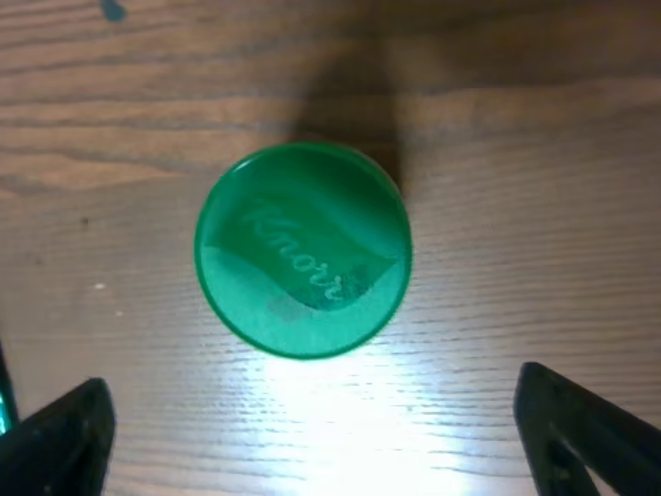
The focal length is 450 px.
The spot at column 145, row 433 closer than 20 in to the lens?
yes
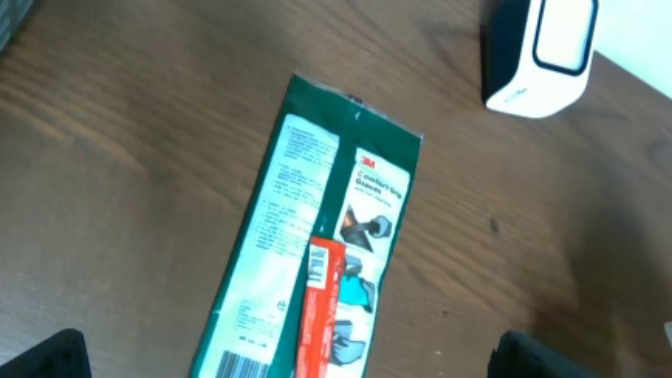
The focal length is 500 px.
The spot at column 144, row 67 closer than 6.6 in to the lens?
no
